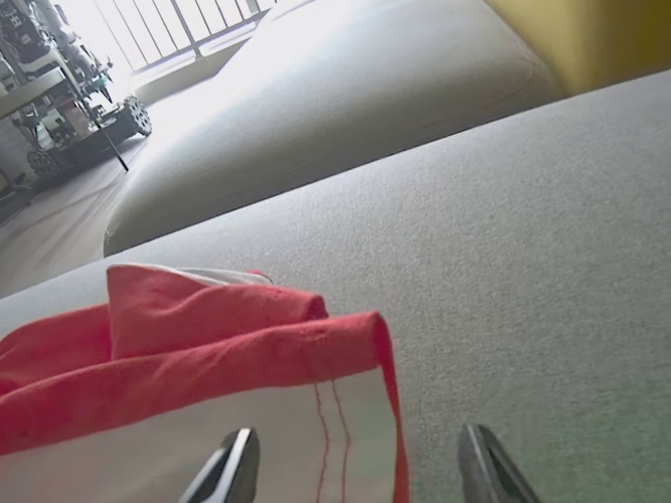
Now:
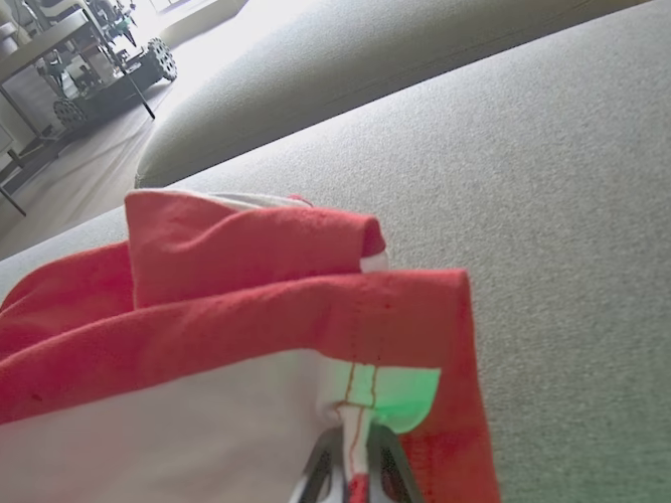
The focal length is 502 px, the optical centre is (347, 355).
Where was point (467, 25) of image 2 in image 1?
[414, 109]
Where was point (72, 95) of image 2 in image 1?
[47, 145]
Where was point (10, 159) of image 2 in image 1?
out of view
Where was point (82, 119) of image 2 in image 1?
[56, 169]
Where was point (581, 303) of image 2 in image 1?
[471, 374]
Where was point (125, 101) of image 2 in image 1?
[99, 153]
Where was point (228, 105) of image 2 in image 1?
[196, 171]
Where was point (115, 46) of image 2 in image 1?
[91, 102]
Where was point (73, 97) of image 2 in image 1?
[48, 147]
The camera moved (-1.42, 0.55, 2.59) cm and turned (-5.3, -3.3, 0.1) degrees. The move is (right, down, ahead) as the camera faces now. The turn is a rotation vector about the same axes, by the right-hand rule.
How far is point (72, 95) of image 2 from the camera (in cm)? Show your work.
Same point in image 1: (47, 145)
Lens distortion: small
Without the rotation = (47, 145) rotated by (5.3, 3.3, -0.1) degrees = (73, 97)
Parallax in y = 97 - 95 = 2 px, too small to triangulate
Estimated depth ≈ 245.3 cm
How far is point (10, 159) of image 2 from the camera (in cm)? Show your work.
Same point in image 1: out of view, so can't triangulate
Estimated depth ≈ 241.2 cm
